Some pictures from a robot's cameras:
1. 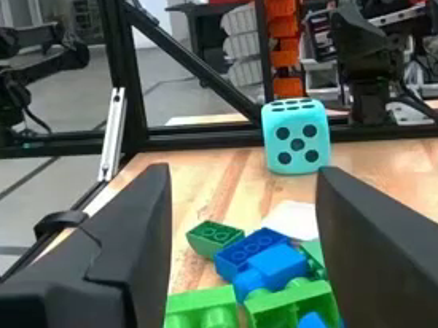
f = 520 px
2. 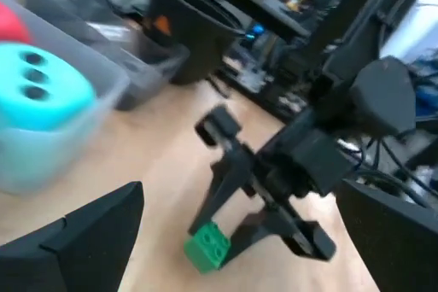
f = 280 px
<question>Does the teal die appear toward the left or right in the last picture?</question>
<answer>left</answer>
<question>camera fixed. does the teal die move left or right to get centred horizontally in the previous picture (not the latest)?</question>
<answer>left</answer>
